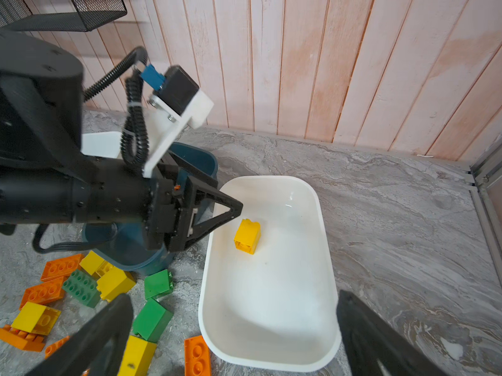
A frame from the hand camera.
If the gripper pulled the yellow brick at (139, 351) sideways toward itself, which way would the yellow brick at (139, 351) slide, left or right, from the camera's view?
right

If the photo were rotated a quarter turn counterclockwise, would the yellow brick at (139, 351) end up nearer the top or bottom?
bottom

